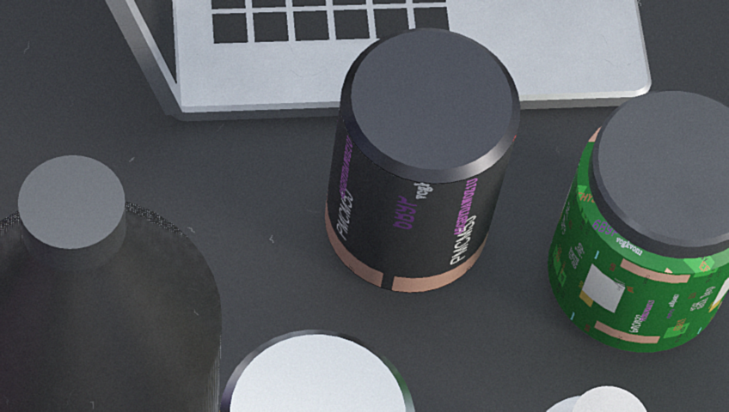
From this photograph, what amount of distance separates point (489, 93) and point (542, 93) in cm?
12.2

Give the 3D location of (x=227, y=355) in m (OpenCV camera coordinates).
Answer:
(-0.060, 0.065, 0.913)

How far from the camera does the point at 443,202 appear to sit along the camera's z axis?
85.5 centimetres

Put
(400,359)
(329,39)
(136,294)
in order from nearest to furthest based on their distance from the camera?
(136,294)
(400,359)
(329,39)

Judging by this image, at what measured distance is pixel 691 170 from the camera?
0.853 m

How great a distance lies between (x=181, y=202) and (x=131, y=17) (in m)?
0.101

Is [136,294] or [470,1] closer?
[136,294]

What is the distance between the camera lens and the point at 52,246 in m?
0.586

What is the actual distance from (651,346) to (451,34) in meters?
0.167

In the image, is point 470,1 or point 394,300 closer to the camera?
point 394,300

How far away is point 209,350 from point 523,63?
0.365 meters

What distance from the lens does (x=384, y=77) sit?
857 millimetres

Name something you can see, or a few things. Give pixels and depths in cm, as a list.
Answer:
- jar (647,224): 84.0 cm

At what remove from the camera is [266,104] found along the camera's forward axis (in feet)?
3.150

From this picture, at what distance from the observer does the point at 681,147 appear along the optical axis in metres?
0.858

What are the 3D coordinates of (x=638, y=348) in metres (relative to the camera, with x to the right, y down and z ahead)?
(0.120, 0.063, 0.919)

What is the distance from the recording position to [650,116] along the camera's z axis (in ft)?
2.834

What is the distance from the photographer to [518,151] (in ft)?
3.192
